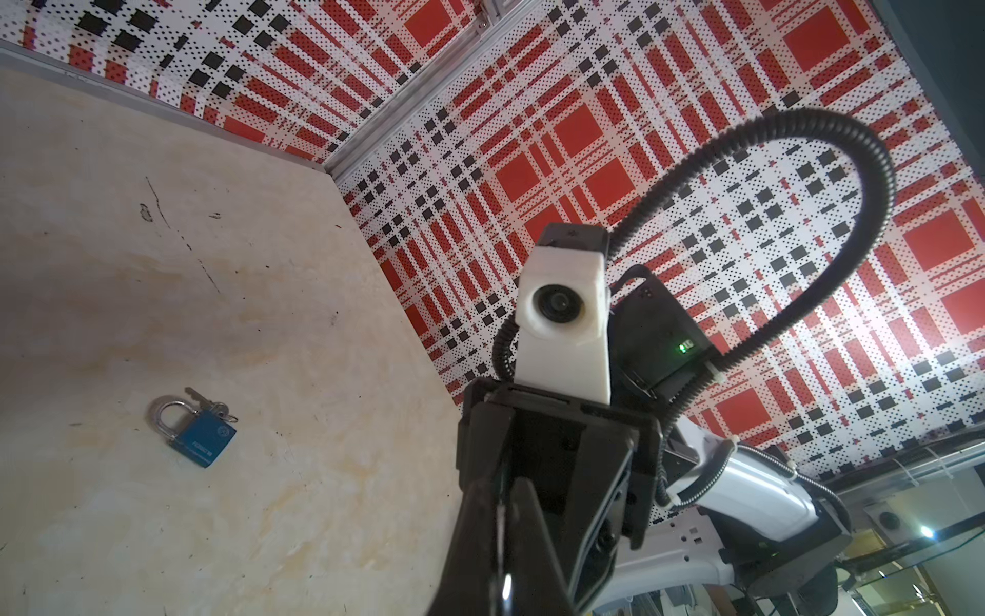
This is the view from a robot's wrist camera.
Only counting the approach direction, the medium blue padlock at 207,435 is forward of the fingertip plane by 6.7 inches.
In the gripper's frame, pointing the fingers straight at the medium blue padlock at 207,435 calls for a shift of 10.2 inches to the left and 5.9 inches down.
